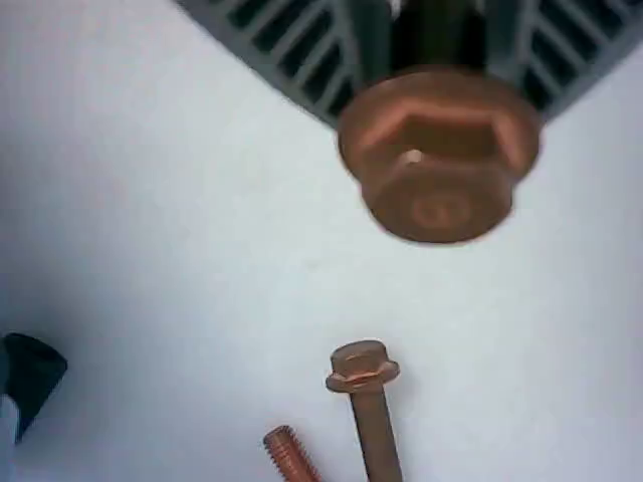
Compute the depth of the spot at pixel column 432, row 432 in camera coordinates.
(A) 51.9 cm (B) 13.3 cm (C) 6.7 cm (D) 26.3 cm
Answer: (D) 26.3 cm
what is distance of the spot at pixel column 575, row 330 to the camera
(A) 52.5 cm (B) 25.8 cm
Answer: (B) 25.8 cm
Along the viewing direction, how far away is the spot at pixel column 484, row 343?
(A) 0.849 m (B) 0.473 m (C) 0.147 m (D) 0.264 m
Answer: (D) 0.264 m
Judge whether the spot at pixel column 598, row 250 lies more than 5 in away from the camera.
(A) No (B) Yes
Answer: (B) Yes
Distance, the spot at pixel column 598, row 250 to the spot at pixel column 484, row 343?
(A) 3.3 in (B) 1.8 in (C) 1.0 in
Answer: (A) 3.3 in
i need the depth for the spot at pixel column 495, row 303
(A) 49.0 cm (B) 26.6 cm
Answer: (B) 26.6 cm
